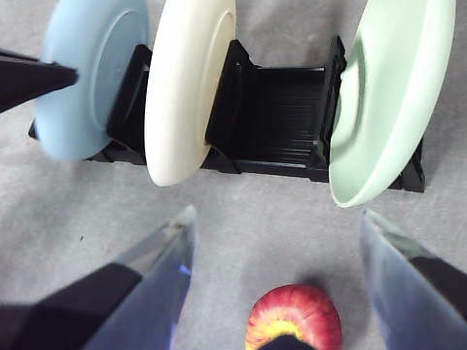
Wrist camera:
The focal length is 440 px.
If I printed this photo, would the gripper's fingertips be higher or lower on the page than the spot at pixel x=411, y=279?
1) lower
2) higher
2) higher
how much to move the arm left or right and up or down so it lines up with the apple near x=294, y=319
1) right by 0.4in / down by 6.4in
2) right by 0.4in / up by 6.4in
1) right by 0.4in / down by 6.4in
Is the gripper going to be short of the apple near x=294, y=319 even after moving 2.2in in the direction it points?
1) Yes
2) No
1) Yes
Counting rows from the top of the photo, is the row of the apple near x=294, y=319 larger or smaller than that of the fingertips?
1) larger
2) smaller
1) larger
